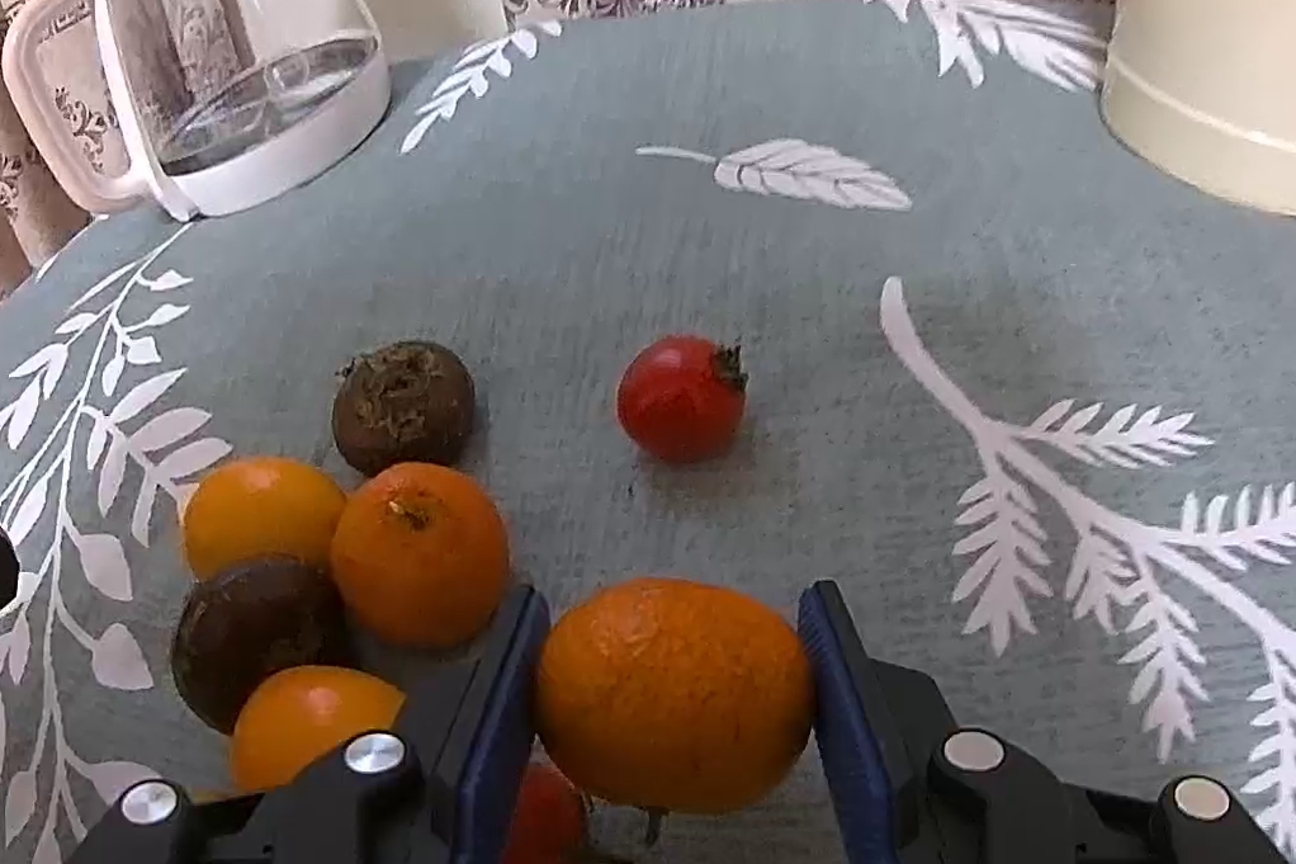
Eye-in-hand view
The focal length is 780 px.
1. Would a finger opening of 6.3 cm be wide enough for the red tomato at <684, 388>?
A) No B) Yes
B)
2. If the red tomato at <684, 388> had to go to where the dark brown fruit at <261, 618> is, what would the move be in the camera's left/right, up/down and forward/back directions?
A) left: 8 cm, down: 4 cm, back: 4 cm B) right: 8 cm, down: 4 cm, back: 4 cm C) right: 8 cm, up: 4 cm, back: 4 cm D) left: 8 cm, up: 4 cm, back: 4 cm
A)
